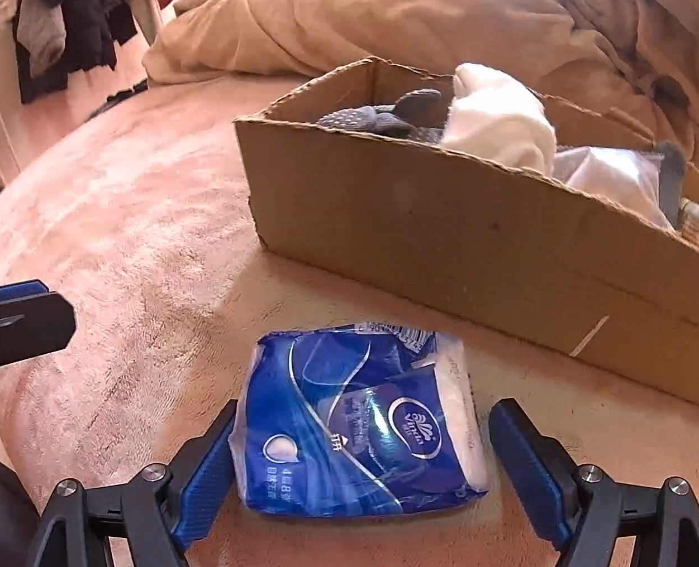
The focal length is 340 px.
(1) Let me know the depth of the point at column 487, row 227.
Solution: 0.092 m.
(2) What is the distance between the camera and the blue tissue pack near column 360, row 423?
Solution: 0.088 m.
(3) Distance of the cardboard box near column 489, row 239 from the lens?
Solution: 0.094 m.
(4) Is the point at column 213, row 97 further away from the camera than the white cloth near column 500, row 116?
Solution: Yes.
